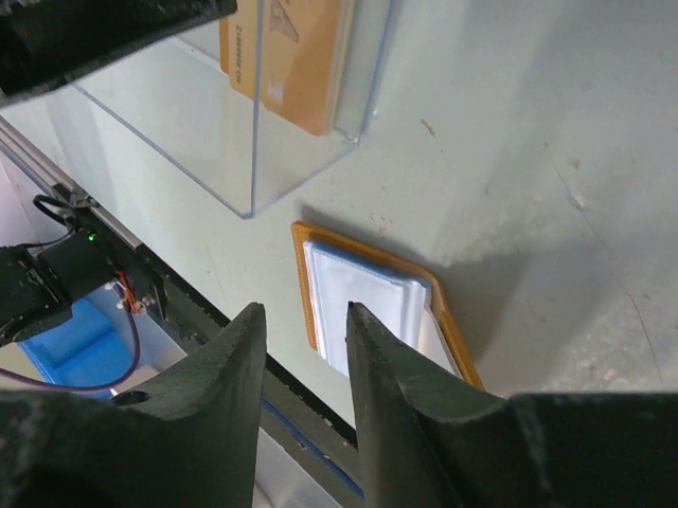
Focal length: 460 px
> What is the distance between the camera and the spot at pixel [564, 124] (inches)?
5.4 in
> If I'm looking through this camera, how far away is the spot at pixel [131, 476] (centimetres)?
4.3 cm
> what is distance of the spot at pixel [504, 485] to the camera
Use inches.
1.6 in
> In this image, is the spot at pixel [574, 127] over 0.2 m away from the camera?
no
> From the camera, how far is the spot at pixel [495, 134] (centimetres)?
15.2 cm
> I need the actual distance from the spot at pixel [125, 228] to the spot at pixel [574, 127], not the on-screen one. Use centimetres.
42.5 cm
